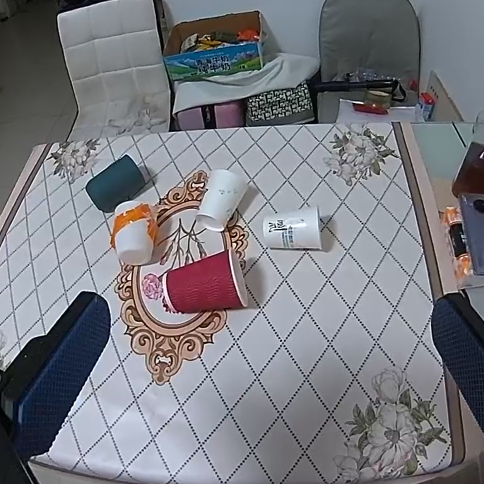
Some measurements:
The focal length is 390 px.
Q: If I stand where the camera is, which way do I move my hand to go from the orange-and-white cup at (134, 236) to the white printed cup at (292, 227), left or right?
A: right
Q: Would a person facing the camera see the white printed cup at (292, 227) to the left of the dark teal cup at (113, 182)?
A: yes
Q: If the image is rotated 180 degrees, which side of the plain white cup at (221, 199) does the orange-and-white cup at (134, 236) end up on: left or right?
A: right
